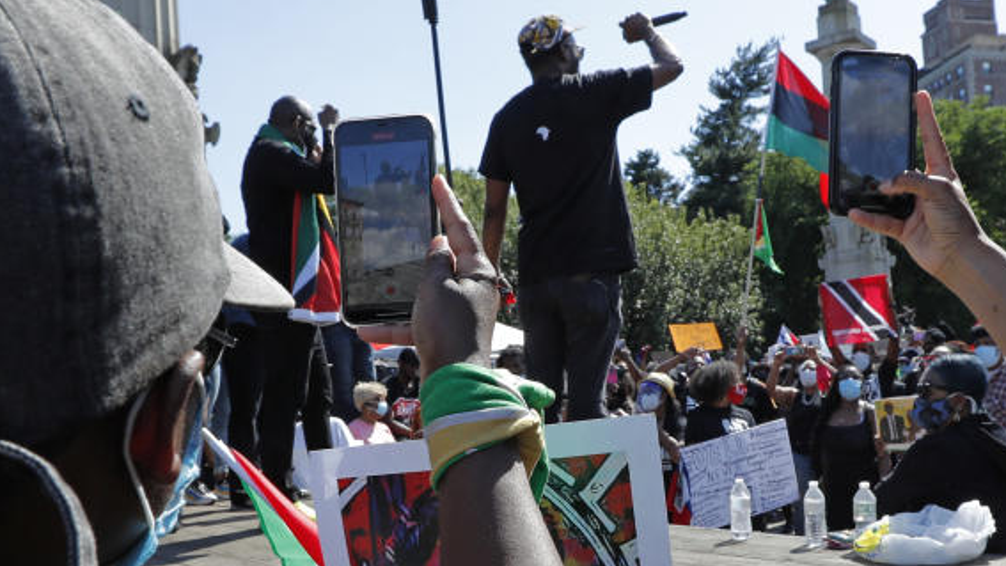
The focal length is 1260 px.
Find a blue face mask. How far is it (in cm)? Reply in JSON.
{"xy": [172, 503], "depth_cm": 69.7}
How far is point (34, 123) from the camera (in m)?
0.545
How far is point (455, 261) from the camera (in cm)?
82.3
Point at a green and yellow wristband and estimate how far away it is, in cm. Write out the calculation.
Position in the image: (483, 417)
Edges: (423, 400), (545, 437)
Size in the image = √((545 - 423)² + (437 - 400)²) = 127 px
True size ≈ 7.3 cm
Distance from the camera = focal length × true size / size in the image = 1260 × 7.3 / 127 = 72.4 cm
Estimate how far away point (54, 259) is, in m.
0.551
